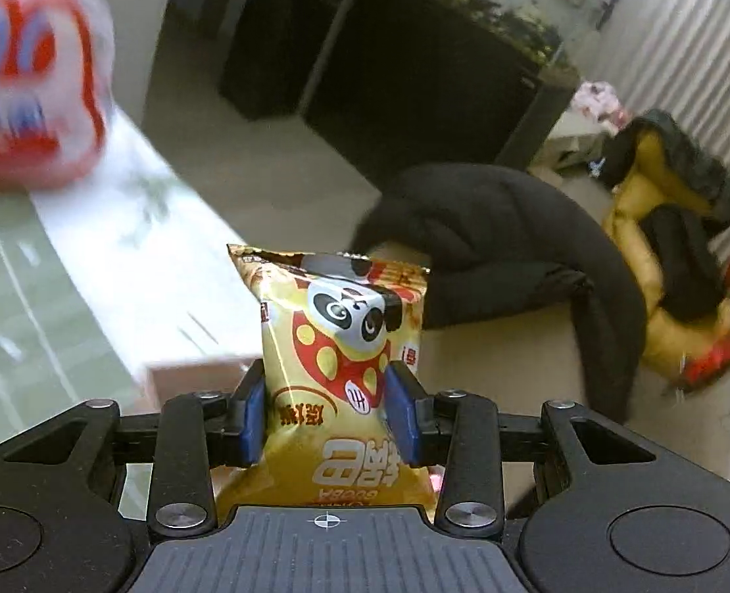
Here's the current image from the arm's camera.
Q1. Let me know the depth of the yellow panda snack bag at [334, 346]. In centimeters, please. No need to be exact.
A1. ~14cm.

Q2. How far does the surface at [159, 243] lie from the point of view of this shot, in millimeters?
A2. ~449mm.

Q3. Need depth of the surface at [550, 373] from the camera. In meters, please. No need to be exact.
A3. ~0.64m.

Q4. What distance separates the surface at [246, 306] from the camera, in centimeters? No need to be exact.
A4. ~44cm.

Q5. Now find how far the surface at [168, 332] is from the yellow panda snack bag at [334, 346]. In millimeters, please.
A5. ~296mm.

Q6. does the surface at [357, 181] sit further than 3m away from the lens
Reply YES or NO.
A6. NO.

